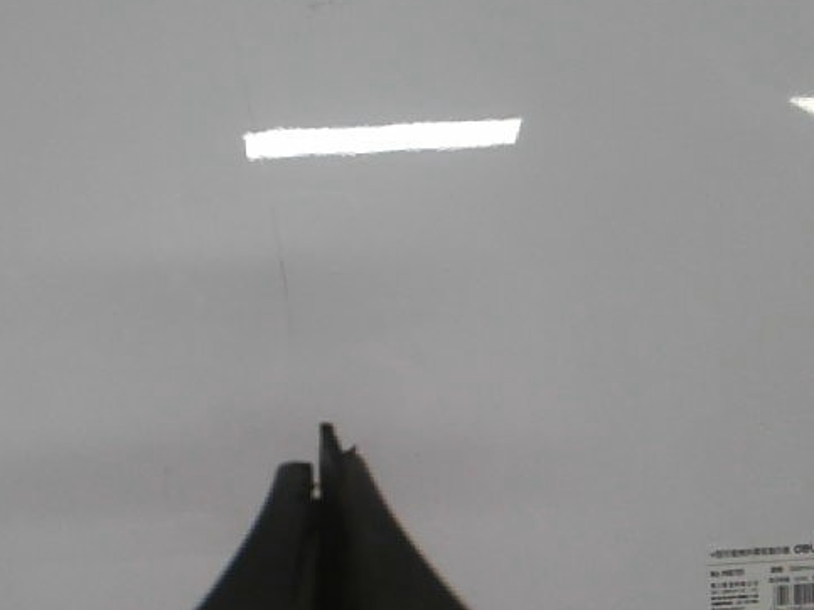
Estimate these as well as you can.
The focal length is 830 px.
Along the approach axis only, how far from the fingertips to the whiteboard at pixel (66, 322)? Round it. Say it as you would aloud.
eighteen centimetres
Operator question: is the whiteboard at pixel (66, 322) to the gripper's left in this view? Answer yes or no.
yes
